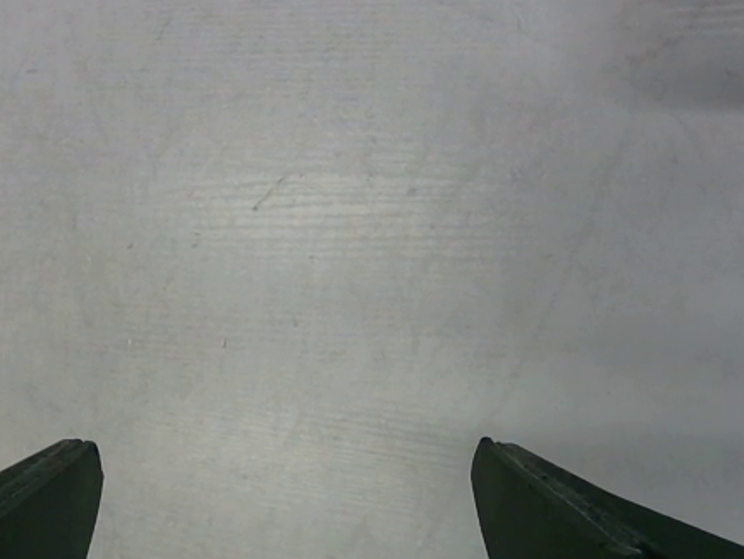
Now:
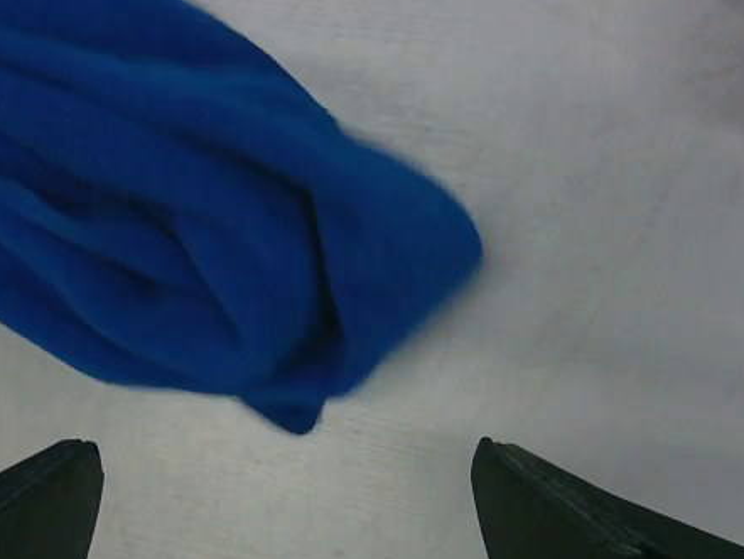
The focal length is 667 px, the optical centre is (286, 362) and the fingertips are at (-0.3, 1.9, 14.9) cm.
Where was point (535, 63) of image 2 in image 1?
[469, 66]
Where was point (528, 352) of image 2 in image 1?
[495, 343]
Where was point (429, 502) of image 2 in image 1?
[415, 501]
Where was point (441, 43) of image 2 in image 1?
[378, 57]
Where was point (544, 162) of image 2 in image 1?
[487, 159]
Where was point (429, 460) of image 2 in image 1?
[411, 459]
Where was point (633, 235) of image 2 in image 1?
[581, 220]
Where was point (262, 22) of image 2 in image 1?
[209, 56]
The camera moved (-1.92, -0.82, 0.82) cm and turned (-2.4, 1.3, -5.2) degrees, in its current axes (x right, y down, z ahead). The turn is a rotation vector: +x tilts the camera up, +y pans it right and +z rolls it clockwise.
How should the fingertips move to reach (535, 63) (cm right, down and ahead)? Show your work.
Match in image 1: (469, 66)
Lens distortion: small
With the camera's turn undone = (469, 66) rotated by (2.4, -1.3, 5.2) degrees = (484, 52)
Shift in x = 484 - 535 = -51 px
Pixels from centre = 484 - 286 = 198 px
Depth = (focal length × move right - pixels from centre × move ahead) / shift = (667 × (-1.92) - 198 × 0.82) / (-51) = (-1280.64 - 162.36) / (-51) = -1443 / (-51) = 28.3 cm
Right of the camera ≈ 10.7 cm
Down from the camera ≈ -12.8 cm
Offset = (right, down, depth) - fingertips = (10.7, -12.8, 28.3) - (-0.3, 1.9, 14.9) = (11.0, -14.7, 13.4) cm
Would closing now pinch that exact spot? no
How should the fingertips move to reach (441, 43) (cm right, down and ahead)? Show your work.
Match in image 1: (378, 57)
Lens distortion: small
With the camera's turn undone = (378, 57) rotated by (2.4, -1.3, 5.2) degrees = (393, 33)
Shift in x = 393 - 441 = -48 px
Pixels from centre = 393 - 286 = 107 px
Depth = (focal length × move right - pixels from centre × move ahead) / shift = (667 × (-1.92) - 107 × 0.82) / (-48) = (-1280.64 - 87.74) / (-48) = -1368.38 / (-48) = 28.5 cm
Right of the camera ≈ 6.7 cm
Down from the camera ≈ -13.8 cm
Offset = (right, down, depth) - fingertips = (6.7, -13.8, 28.5) - (-0.3, 1.9, 14.9) = (7.0, -15.7, 13.6) cm
Would closing now pinch that exact spot? no
